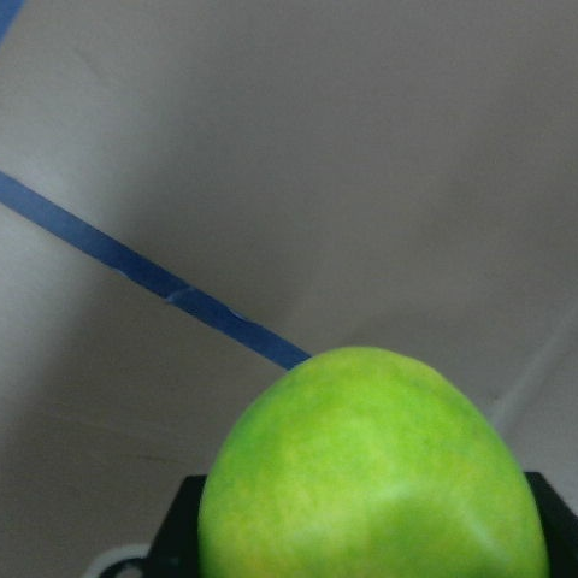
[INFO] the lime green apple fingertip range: 2 cm
